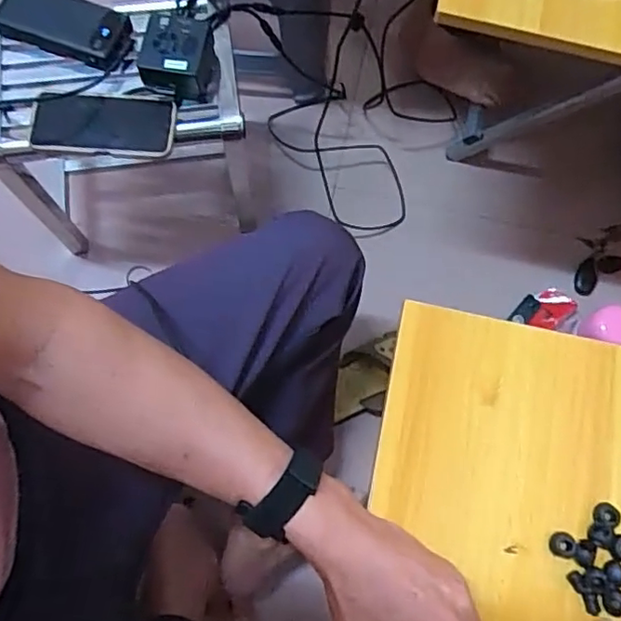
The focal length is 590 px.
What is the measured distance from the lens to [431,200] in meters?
1.028

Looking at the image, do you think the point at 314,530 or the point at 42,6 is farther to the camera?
the point at 42,6

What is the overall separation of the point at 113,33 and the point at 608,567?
0.693 metres

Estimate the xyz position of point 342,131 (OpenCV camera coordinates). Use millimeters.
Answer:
(54, -303, 1007)

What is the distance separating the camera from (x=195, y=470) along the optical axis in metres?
0.373

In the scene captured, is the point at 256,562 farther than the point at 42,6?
Yes

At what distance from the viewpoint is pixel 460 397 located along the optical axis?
0.452 m

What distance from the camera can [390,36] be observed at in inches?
37.27

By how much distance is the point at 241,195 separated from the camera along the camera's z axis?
37.85 inches

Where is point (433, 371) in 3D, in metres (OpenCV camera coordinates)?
(0.094, 0.046, 0.454)

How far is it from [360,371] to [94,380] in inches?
23.01

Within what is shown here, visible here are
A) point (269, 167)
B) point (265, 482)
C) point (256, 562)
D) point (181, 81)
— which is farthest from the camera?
point (269, 167)

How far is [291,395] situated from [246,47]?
0.538 meters

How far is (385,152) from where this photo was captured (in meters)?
1.008

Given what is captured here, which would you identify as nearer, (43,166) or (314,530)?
(314,530)

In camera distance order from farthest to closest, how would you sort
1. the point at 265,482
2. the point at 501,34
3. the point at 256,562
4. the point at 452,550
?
the point at 256,562 > the point at 501,34 > the point at 452,550 > the point at 265,482

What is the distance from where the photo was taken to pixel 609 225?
39.38 inches

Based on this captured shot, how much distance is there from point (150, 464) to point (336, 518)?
0.405 ft

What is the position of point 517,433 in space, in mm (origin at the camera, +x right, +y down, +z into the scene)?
(156, 93, 449)

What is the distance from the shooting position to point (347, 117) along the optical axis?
3.282 ft

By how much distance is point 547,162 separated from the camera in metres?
1.026

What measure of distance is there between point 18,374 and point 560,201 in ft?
3.062

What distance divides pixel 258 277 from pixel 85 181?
459mm
